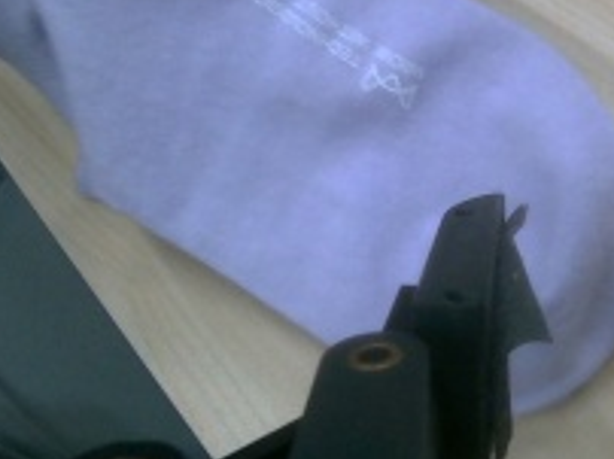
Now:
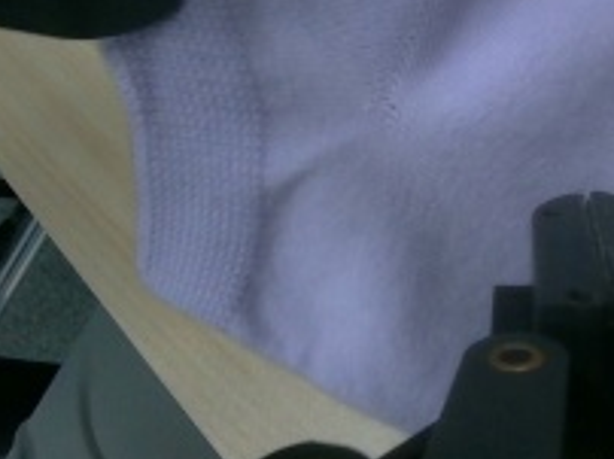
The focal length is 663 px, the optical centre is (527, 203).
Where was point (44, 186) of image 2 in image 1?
out of view
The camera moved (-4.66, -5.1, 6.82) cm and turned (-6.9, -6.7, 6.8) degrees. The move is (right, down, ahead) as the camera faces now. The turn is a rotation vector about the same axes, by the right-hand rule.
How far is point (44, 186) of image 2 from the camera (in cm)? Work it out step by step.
Match in image 1: out of view, so can't triangulate
Estimated depth ~ 17.4 cm
